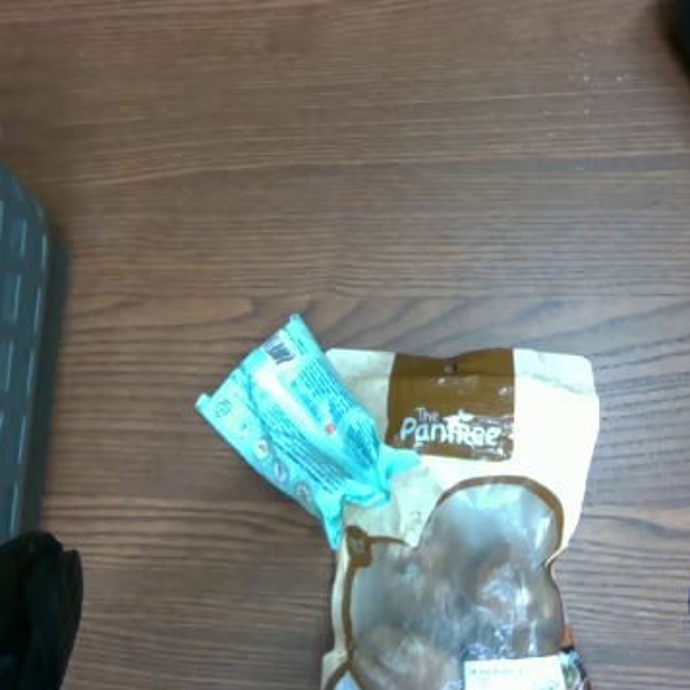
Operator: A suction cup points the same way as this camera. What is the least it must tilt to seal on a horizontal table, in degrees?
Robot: Around 14°
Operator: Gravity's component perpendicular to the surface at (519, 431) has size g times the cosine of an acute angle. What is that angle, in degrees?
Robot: Around 6°
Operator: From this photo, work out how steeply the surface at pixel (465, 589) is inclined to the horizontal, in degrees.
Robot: Around 18°
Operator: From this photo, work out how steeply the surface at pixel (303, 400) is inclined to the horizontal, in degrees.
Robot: Around 15°
